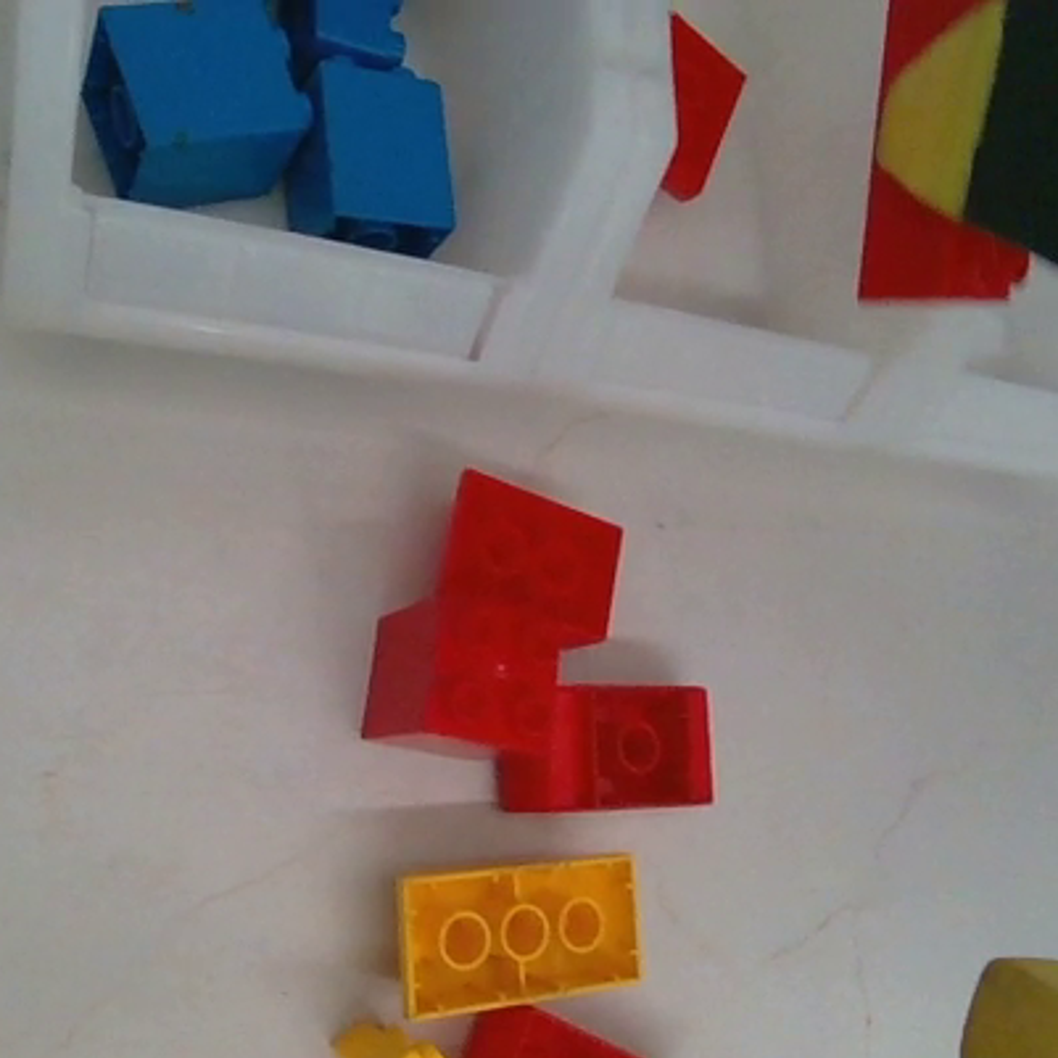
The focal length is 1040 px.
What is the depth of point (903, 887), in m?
0.329
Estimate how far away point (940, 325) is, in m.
0.288
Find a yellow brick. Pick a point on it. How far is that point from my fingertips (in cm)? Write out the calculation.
Where the fingertips would meet: at (443, 1017), depth ≈ 9.4 cm
Yellow brick: at (523, 935), depth ≈ 24.6 cm
Ahead = object depth − fingertip depth = 24.6 − 9.4 = 15.2 cm
Right of the fingertips ≈ 2.2 cm
Down from the fingertips ≈ 3.7 cm
Distance = √(ahead² + right² + down²) = √(15.2² + 2.2² + 3.7²) = 15.8 cm
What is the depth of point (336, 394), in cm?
26.8
